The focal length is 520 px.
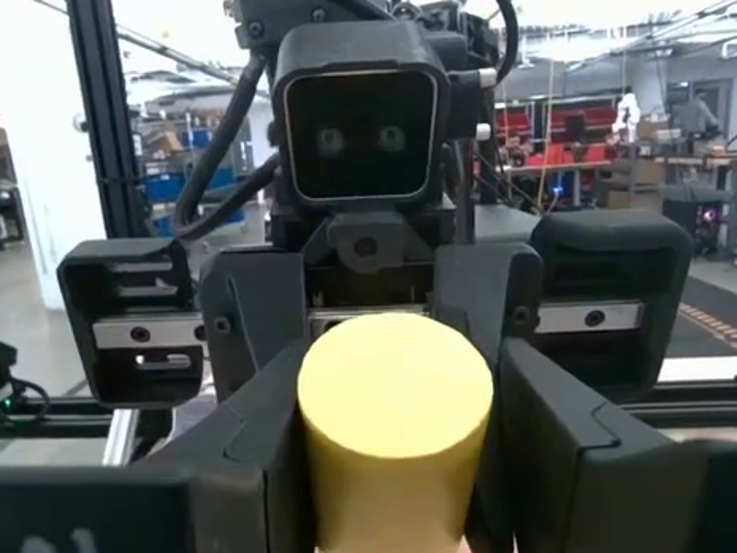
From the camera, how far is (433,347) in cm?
8.5

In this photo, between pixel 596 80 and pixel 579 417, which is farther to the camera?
pixel 596 80

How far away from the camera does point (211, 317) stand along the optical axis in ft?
0.45

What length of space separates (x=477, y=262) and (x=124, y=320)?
10.7 cm

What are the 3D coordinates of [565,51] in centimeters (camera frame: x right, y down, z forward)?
(189.2, -218.1, 509.3)

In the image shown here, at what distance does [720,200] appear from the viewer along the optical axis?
4.57 metres

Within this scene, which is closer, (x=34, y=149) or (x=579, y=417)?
(x=579, y=417)

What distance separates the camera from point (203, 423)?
68 millimetres

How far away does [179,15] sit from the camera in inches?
175.09

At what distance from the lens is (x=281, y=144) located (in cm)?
14.8

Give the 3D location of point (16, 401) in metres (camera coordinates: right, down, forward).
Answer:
(-0.470, 0.167, 0.650)

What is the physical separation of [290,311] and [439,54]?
3.41 inches

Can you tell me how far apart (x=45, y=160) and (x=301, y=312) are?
4.29m

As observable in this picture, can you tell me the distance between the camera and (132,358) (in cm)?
16.6

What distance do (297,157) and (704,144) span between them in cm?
577.1

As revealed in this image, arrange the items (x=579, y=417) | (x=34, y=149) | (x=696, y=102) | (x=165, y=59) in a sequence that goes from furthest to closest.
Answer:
(x=696, y=102), (x=165, y=59), (x=34, y=149), (x=579, y=417)

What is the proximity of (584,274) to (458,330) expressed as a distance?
54 millimetres

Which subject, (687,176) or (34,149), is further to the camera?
(687,176)

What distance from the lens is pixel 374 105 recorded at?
0.14 m

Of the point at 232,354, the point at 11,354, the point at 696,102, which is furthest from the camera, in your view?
the point at 696,102

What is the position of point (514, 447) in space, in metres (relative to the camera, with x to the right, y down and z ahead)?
(0.022, 0.026, 0.080)

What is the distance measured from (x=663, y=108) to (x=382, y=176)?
6038mm

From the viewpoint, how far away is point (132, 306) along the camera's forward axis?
0.16 metres
